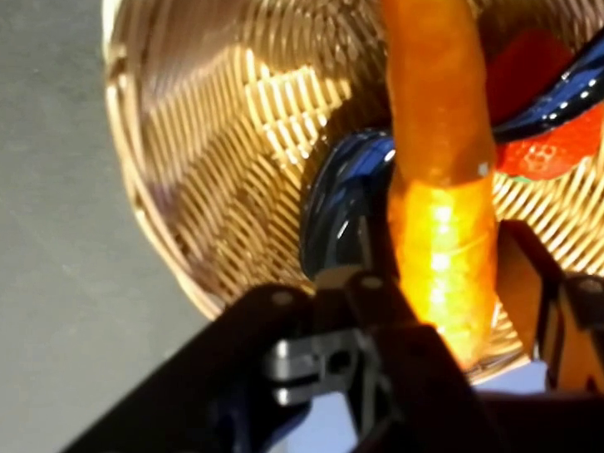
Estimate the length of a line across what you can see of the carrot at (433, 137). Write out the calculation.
Real size ≈ 2.4 cm
Edges: (395, 140), (491, 134)
Size in the image = √((491 - 395)² + (140 - 134)²) = 96 px
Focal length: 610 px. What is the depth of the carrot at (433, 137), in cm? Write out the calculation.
Depth = focal length · real size / size in the image = 610 · 2.4 / 96 = 15.2 cm
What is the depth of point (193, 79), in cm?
16.5
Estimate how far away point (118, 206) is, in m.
0.342
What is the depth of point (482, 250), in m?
0.158
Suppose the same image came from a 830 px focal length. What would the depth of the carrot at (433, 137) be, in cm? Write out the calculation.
Depth = focal length · real size / size in the image = 830 · 2.4 / 96 = 20.8 cm
